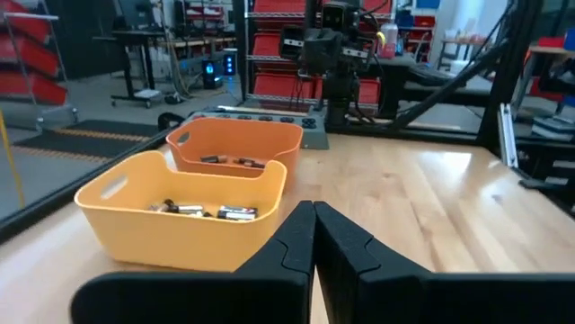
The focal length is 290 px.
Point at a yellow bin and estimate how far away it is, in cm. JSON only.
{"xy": [146, 237], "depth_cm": 28.0}
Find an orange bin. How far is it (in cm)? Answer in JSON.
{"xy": [260, 140], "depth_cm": 54.4}
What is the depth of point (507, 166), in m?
0.590
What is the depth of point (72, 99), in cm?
440.8
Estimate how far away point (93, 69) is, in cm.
426.6
